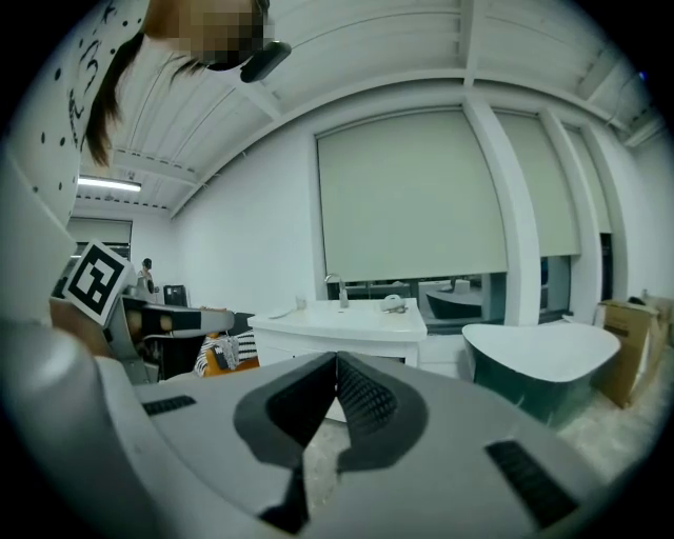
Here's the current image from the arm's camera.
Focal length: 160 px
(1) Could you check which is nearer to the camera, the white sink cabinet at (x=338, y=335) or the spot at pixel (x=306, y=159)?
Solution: Pretty sure it's the white sink cabinet at (x=338, y=335).
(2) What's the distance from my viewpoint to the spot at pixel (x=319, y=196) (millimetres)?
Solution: Depth: 1465 mm.
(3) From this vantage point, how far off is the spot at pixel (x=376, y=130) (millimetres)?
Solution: About 1238 mm.
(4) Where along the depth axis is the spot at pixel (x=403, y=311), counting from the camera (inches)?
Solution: 37.1 in.
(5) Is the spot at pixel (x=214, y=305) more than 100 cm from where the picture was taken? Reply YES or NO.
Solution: YES
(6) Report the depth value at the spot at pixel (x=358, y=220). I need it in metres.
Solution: Maybe 1.339 m.
